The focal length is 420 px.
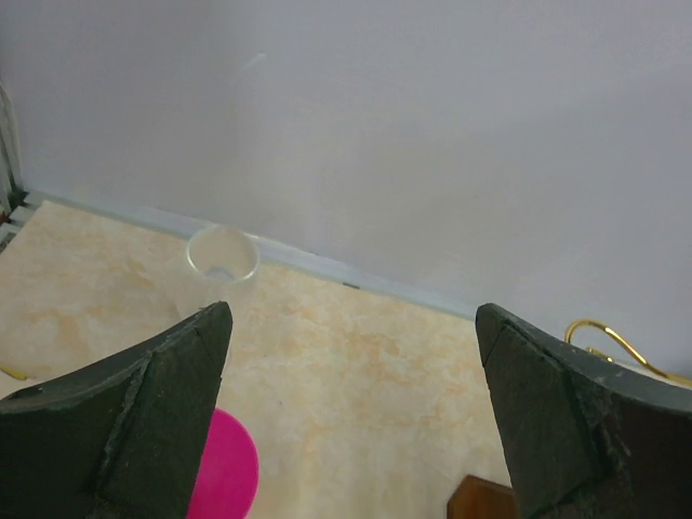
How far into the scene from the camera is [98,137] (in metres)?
0.481

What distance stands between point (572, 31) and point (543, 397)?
1.296 feet

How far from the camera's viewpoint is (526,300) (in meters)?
0.660

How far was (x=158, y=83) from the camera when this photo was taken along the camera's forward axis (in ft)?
1.413

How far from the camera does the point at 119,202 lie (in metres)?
0.545

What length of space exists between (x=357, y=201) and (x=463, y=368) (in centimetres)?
27.6

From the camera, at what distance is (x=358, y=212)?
0.548m

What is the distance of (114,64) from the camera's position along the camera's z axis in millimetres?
417

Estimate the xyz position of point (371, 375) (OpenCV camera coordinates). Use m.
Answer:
(0.025, 0.144, 0.527)

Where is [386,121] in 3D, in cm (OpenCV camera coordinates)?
(3.7, -14.8, 45.0)

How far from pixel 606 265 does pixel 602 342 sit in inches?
7.97

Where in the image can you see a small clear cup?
(222, 255)

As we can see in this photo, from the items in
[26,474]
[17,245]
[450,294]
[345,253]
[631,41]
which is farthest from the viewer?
[450,294]

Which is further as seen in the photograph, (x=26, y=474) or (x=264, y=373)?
(x=264, y=373)

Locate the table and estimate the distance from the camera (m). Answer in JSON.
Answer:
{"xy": [357, 368], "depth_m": 0.528}

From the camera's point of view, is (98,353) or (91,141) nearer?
(98,353)

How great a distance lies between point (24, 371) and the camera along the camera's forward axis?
0.390 metres

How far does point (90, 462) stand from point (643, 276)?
0.710 m

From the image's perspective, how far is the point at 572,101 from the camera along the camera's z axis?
0.421m
